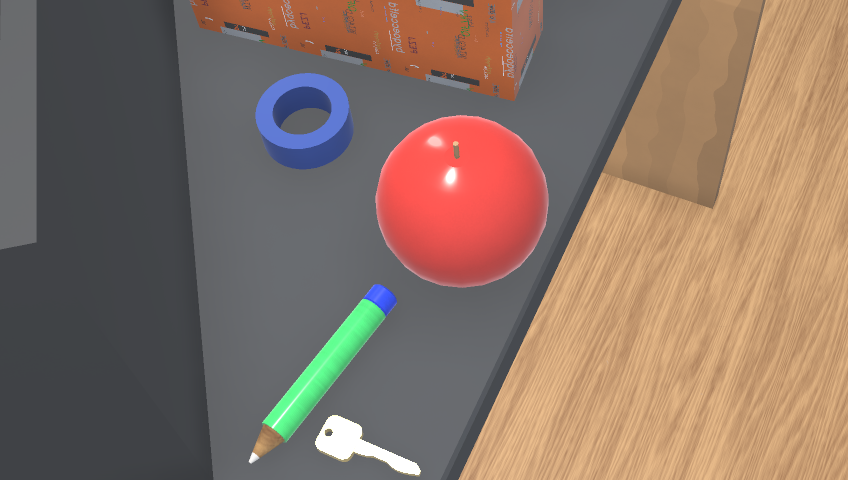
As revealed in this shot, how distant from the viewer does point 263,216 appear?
0.61 metres

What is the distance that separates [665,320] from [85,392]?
0.97 m

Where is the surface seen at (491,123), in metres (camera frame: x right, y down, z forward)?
(0.032, -0.055, 0.544)

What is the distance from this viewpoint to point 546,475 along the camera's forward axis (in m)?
1.24

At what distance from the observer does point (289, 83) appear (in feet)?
2.06

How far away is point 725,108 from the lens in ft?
4.03

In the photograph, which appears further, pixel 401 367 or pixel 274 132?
pixel 274 132

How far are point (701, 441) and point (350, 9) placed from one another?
0.79 m

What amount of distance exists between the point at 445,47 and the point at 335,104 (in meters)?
0.07

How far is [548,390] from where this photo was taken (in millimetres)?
1289

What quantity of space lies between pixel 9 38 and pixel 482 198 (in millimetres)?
215

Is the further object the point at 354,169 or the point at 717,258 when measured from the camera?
the point at 717,258

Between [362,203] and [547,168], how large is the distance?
0.325ft

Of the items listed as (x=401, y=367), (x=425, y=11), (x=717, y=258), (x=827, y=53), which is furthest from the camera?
(x=827, y=53)

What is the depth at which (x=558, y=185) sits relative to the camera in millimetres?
602

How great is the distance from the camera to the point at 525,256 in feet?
1.78

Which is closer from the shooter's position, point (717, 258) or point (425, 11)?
point (425, 11)

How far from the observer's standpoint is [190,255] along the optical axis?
1.927 ft

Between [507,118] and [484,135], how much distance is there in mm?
98

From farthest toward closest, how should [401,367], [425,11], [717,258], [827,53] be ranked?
[827,53] > [717,258] > [425,11] > [401,367]

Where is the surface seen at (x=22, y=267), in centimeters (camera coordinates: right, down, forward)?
(-12.4, 0.8, 35.6)

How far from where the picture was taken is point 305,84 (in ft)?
2.05

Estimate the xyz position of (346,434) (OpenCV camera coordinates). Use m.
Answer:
(-0.036, 0.090, 0.538)
